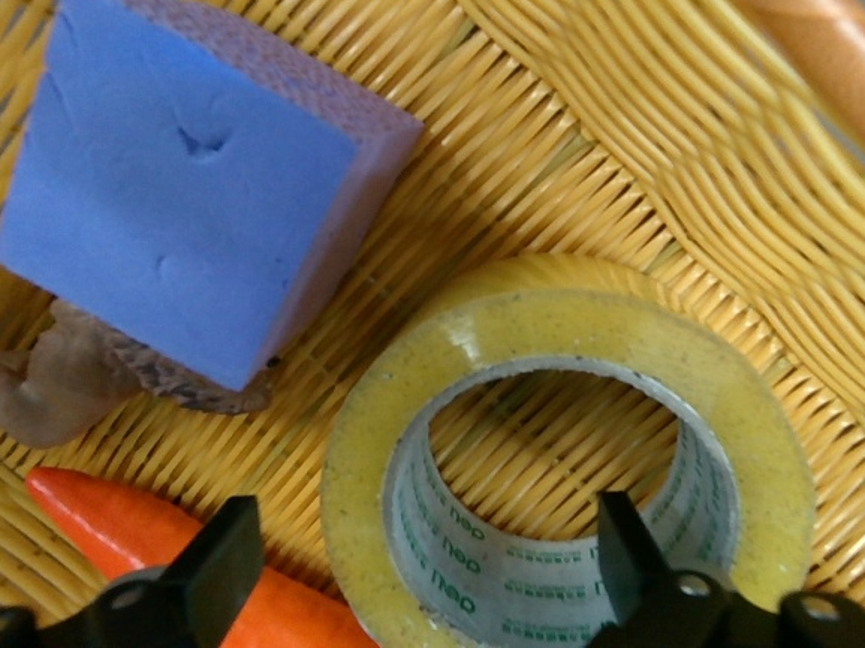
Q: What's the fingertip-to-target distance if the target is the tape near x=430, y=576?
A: approximately 0.8 inches
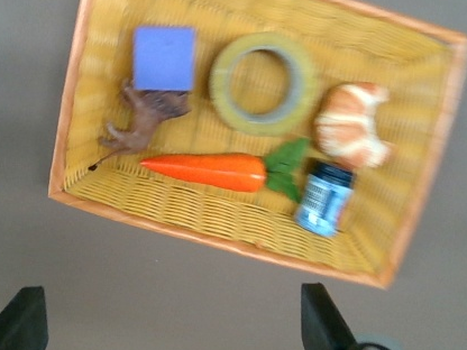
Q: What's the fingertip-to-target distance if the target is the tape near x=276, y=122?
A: approximately 13.9 inches
